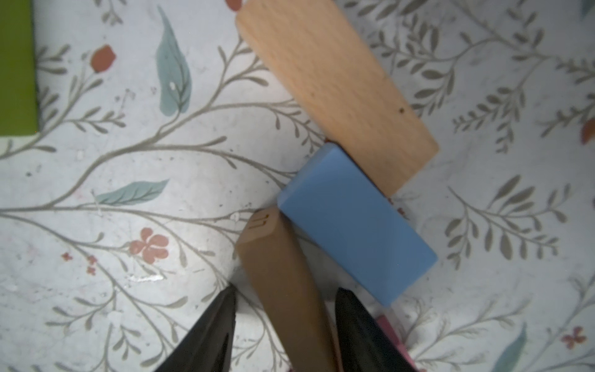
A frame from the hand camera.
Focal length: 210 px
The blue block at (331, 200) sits 51 millimetres from the gripper's fingertips.
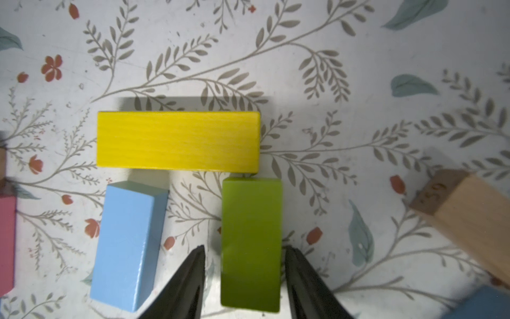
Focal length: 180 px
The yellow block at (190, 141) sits 65 millimetres from the gripper's fingertips.
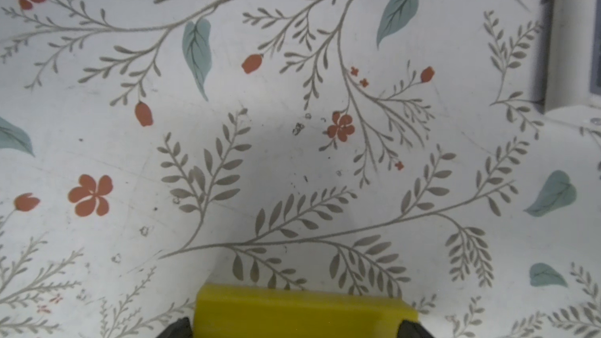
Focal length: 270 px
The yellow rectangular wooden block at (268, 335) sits 14 millimetres from the gripper's fingertips.
